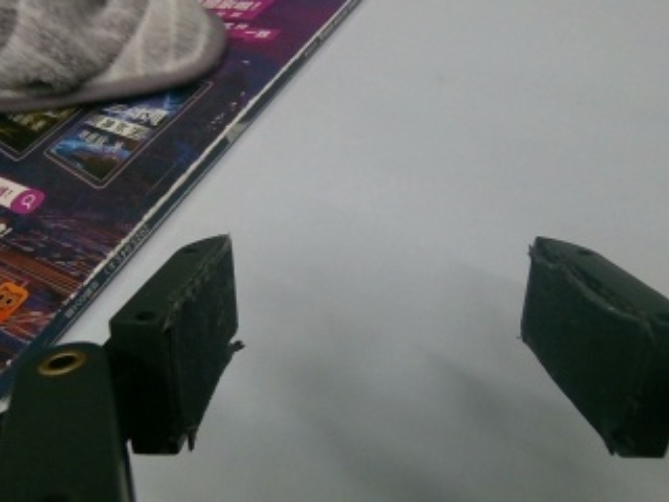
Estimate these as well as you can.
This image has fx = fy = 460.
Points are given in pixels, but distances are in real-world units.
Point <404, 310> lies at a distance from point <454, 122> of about 9cm.
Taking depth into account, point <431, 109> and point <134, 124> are 12cm apart.
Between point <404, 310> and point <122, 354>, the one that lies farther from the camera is point <404, 310>.
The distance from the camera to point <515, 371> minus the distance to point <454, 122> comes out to -6cm.
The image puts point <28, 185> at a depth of 17cm.
